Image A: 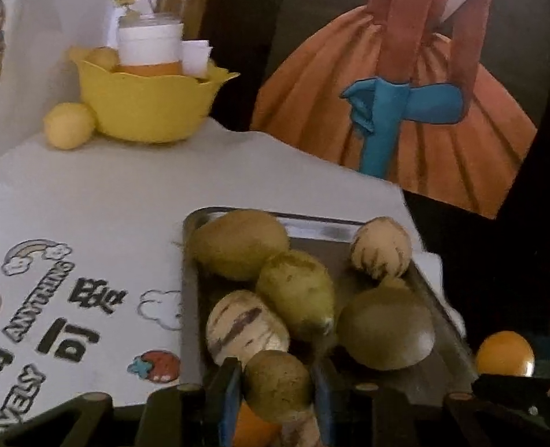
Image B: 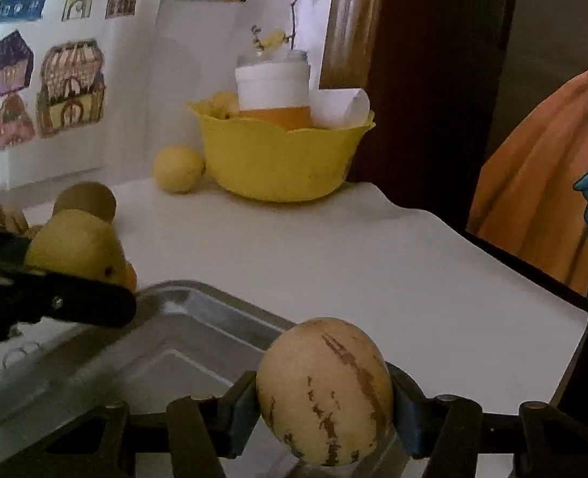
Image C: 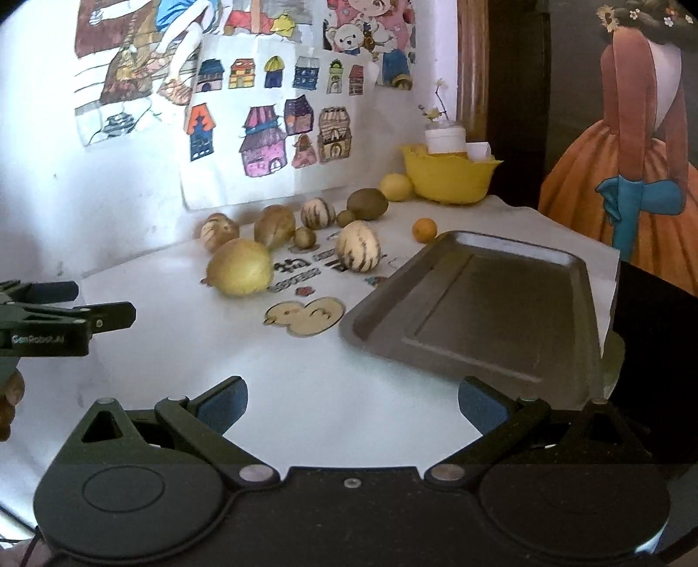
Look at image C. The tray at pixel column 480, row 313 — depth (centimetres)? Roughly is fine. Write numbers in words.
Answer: Twenty-nine centimetres.
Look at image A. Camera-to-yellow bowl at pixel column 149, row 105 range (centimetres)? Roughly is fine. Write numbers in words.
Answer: Forty-seven centimetres.
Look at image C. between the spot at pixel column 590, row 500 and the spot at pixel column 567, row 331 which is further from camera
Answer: The spot at pixel column 567, row 331.
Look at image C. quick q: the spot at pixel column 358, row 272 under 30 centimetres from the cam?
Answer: No.
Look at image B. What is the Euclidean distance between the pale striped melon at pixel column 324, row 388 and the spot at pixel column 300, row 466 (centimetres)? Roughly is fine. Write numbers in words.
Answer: Nine centimetres.
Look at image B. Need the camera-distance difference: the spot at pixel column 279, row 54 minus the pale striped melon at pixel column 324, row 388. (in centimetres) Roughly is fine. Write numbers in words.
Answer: Thirty-one centimetres.
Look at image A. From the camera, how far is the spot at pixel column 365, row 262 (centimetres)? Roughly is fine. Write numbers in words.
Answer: Thirty-six centimetres.
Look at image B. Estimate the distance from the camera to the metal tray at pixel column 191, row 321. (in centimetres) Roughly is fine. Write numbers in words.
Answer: Twenty-six centimetres.
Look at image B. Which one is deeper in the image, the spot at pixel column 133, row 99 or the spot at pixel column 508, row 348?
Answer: The spot at pixel column 133, row 99.
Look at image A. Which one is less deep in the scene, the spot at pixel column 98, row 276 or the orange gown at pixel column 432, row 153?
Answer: The spot at pixel column 98, row 276.
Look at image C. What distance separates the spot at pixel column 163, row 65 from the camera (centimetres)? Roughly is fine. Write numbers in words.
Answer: Twenty-nine centimetres.
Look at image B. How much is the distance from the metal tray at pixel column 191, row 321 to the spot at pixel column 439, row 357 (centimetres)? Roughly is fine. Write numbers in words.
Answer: Seventeen centimetres.
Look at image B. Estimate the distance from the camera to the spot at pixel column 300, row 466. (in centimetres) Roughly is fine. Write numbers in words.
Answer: Seventeen centimetres.
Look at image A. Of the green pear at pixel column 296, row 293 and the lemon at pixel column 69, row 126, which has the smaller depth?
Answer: The green pear.
